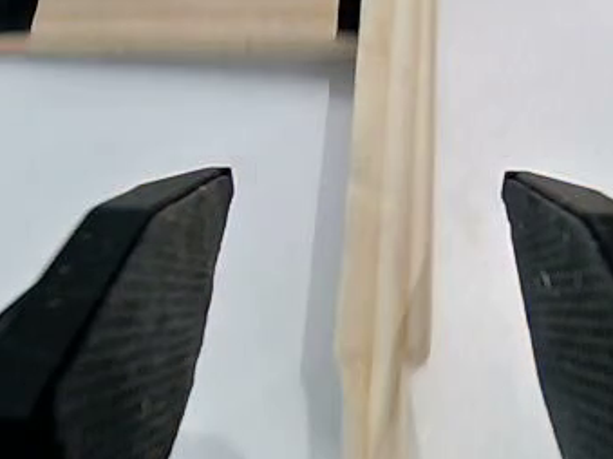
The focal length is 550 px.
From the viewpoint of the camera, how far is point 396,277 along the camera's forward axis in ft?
0.40

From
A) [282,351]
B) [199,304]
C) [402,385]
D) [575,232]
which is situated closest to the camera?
[575,232]

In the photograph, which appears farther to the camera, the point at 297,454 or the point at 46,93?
the point at 46,93

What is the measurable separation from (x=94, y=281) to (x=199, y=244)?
0.079 ft

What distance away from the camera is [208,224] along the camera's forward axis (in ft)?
0.30

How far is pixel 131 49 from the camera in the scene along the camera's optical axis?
0.17 metres

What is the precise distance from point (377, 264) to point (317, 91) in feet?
0.23

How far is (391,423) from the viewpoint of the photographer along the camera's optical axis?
122 mm

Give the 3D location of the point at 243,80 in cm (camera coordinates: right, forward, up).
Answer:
(-2.0, 17.4, 4.8)

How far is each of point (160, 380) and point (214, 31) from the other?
0.12m

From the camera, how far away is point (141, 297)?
0.231 feet

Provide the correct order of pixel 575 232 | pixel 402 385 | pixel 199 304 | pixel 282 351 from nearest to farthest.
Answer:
pixel 575 232 < pixel 199 304 < pixel 402 385 < pixel 282 351

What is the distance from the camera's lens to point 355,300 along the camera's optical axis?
0.403ft

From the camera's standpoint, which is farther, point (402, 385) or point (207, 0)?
point (207, 0)

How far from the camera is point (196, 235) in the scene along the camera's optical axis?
8.7 cm

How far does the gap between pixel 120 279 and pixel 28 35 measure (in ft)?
0.47

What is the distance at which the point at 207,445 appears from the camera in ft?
0.49

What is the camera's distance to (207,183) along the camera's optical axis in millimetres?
93

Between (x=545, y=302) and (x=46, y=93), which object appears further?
(x=46, y=93)

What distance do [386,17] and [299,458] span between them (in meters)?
0.11

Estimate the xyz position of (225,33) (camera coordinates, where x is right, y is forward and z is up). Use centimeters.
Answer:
(-2.4, 16.3, 5.9)

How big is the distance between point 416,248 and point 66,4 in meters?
0.14

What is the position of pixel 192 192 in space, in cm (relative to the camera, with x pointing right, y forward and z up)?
(-1.7, 8.6, 0.6)
